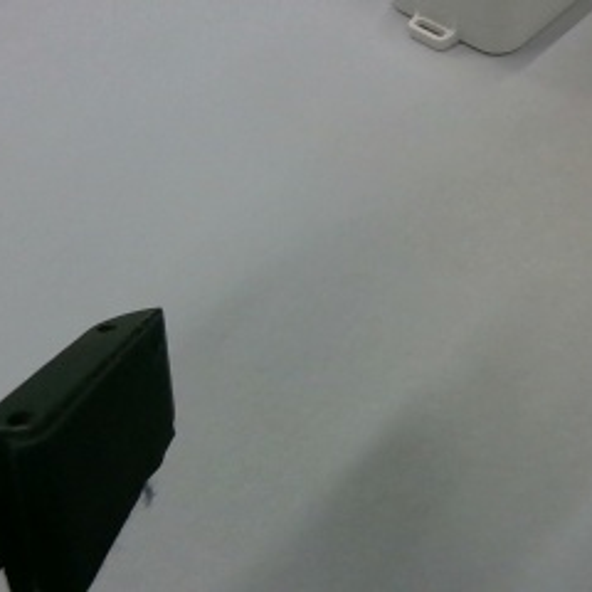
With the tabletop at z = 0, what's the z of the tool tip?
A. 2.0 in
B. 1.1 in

A

